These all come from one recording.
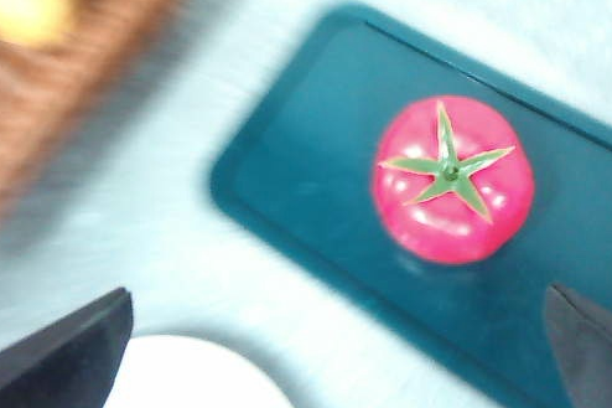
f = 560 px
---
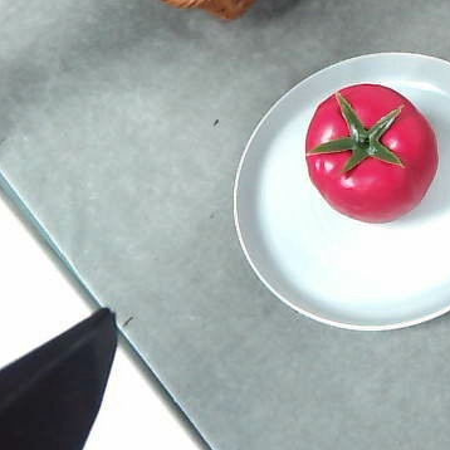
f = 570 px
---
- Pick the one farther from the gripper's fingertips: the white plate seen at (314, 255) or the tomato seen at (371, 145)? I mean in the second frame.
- The white plate.
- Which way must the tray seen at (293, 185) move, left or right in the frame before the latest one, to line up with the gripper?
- Right.
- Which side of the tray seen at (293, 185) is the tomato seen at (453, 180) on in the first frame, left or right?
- Right.
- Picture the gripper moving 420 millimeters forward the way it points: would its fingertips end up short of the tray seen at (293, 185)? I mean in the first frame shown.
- No.
